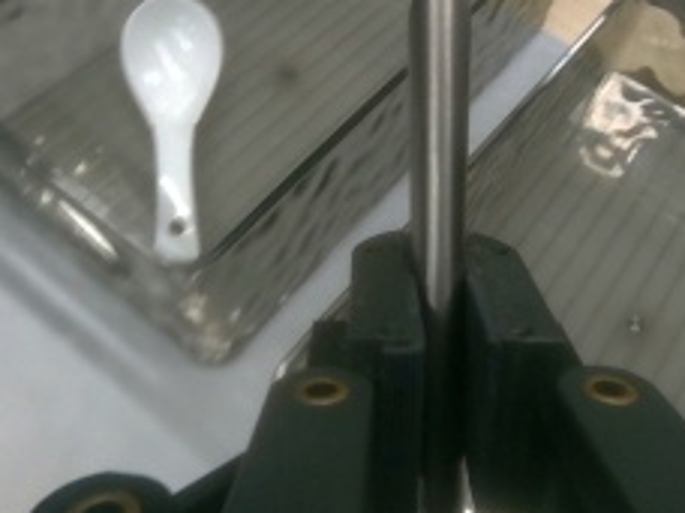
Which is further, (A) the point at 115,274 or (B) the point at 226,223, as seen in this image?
(B) the point at 226,223

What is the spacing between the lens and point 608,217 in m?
0.279

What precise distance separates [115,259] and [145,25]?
0.130 meters

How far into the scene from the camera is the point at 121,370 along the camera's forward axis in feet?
0.767

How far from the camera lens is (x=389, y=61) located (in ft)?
1.045

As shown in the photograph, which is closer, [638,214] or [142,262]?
[142,262]

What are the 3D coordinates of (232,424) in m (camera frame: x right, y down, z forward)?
(-0.037, 0.058, 0.227)

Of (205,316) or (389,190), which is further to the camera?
(389,190)

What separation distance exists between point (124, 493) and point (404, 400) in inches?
1.19

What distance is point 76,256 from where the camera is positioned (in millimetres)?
246

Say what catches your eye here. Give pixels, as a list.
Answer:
- chopstick (443, 76)

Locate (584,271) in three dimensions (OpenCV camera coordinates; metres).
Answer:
(0.100, 0.006, 0.265)

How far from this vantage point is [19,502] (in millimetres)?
211

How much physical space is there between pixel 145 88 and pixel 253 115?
47 mm

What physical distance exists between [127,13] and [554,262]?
0.223 metres

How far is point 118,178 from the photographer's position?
0.893ft

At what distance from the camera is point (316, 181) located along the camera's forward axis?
20.3cm

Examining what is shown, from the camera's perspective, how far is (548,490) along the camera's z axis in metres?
0.072
